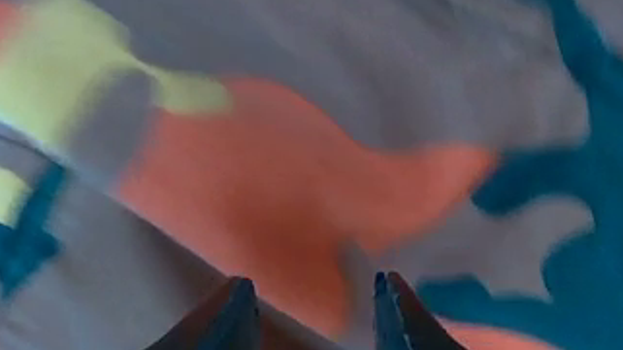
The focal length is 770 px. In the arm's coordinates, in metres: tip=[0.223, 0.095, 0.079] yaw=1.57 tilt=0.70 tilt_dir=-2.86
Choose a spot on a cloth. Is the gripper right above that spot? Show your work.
Cloth: at (297, 177)
Where the gripper would land: (352, 245)
Gap right in the image ≈ -0.011 m
Gap up in the image ≈ 0.017 m
Image right, in the arm's axes = (cos(yaw), sin(yaw)) = (cos(1.57), sin(1.57)) = (0.001, 1.000)
Image up, in the arm's axes = (-sin(yaw), cos(yaw)) = (-1.000, 0.001)
Move = gap right × image right + gap up × image up = -0.011 × (0.001, 1.000) + 0.017 × (-1.000, 0.001) = (-0.017, -0.011) m
New position = tip + move = (0.223, 0.095) + (-0.017, -0.011) = (0.206, 0.084) m
Distance to move = √((-0.017)² + (-0.011)²) = 0.02025 m
Lined up (within 0.02 m)? 0.02025 ≥ 0.02, so no
